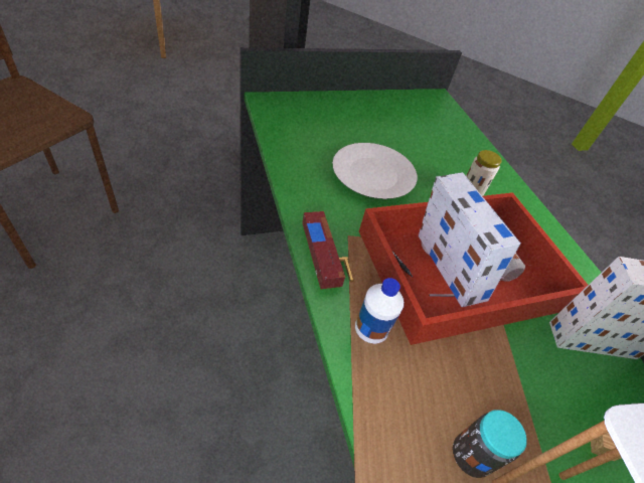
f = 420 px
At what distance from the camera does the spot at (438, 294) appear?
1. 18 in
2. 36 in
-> 2
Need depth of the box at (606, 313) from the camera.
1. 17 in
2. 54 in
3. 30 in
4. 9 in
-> 3
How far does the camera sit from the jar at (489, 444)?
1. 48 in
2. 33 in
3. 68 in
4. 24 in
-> 4
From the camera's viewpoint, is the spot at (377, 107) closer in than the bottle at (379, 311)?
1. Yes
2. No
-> 2
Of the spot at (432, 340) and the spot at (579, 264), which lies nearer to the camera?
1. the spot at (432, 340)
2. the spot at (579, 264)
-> 1
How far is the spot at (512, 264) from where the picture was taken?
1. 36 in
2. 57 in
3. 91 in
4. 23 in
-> 1
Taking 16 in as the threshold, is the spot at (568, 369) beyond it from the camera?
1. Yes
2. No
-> 1
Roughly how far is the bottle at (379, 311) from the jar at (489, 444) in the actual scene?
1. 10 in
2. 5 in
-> 1
